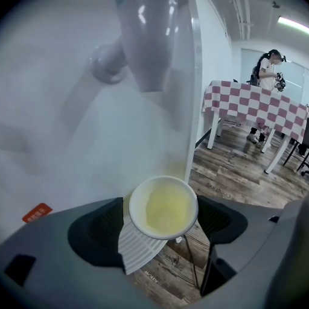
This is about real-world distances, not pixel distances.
What is the direct line distance between point [236, 171] and point [208, 145]? No need to be exact. Use a full sentence. The vector from point [236, 171] to point [208, 145] has a length of 40 cm.
Tell me how far into the scene point [114, 212] sits, measured from the camera. No need to be exact. Use a full sentence. Relative to the camera, point [114, 212] sits at a depth of 6 cm.
I'm trying to figure out if point [236, 102] or point [235, 214] is closer to the camera. Which? Use a full sentence. Of point [236, 102] and point [235, 214], the camera is closer to point [235, 214].
What depth would a depth sensor at the camera report for point [160, 183]? No need to be exact. Use a full sentence. In camera coordinates, point [160, 183] has a depth of 9 cm.
Range to point [224, 176]? No need to be exact. Use a full sentence. From the lens, point [224, 176] is about 64 cm away.
